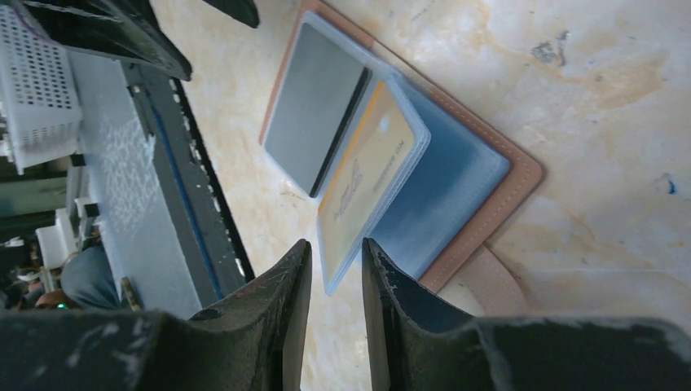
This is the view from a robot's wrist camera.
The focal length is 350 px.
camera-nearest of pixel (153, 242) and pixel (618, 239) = pixel (618, 239)
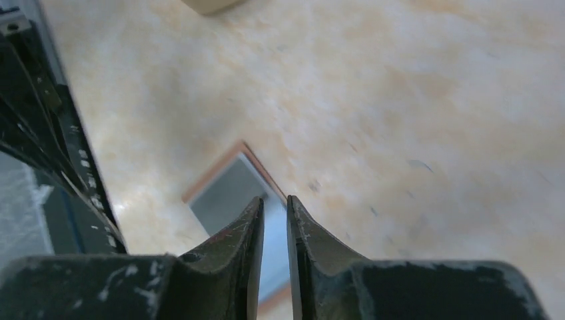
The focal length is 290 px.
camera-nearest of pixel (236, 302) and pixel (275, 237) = pixel (236, 302)
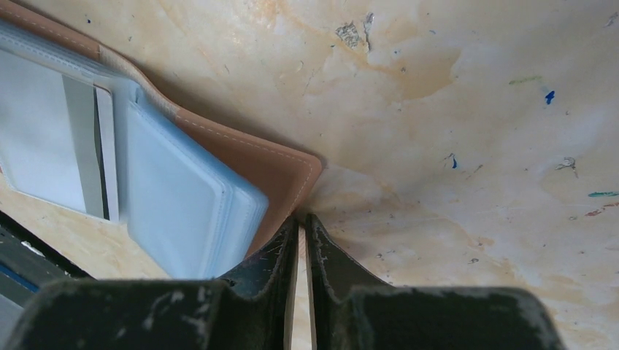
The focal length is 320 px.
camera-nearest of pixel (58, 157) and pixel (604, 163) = pixel (604, 163)
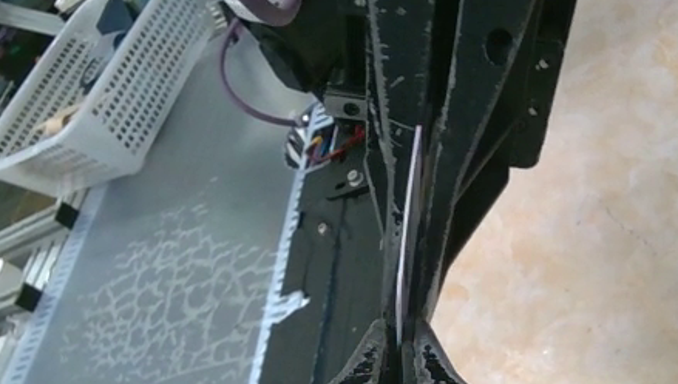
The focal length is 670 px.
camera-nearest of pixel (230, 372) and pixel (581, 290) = pixel (581, 290)
